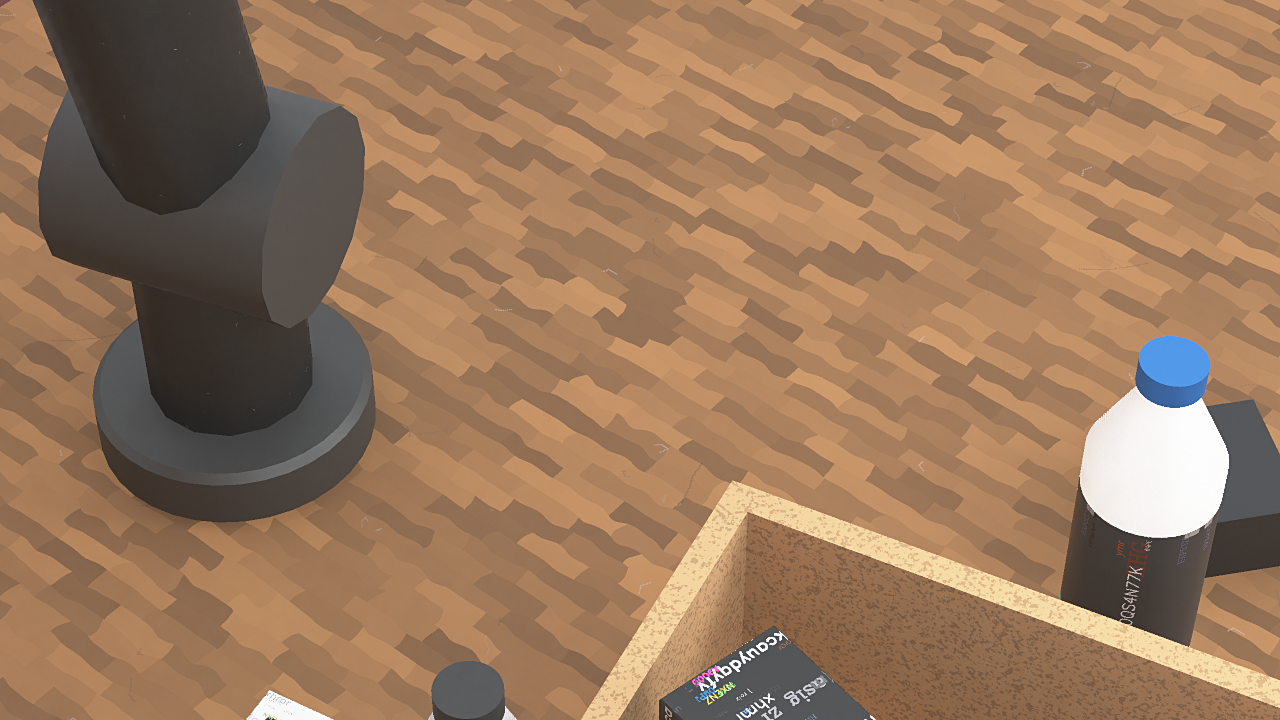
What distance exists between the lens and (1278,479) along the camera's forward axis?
137.4 centimetres

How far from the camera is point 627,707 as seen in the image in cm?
118.2

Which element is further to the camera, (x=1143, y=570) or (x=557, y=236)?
(x=557, y=236)

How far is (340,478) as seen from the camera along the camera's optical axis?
142.3cm

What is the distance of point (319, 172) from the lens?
131.6 cm

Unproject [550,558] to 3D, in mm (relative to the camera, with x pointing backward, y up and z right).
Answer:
(-1394, -96, -43)

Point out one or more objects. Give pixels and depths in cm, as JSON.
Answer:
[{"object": "bottle", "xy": [1149, 498], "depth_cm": 123.8}]

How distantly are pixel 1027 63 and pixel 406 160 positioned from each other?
0.36 meters

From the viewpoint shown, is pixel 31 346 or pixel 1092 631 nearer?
pixel 1092 631

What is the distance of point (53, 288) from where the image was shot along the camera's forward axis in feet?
5.00

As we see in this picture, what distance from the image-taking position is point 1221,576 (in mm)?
1387

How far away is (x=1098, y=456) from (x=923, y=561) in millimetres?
91

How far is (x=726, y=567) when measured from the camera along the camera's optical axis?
125.2cm

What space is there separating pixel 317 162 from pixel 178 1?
148 millimetres

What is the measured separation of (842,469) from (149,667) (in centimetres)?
35.3

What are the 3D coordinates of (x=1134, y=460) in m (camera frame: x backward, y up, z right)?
(-1.235, -0.043, 0.212)

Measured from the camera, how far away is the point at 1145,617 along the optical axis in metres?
1.29
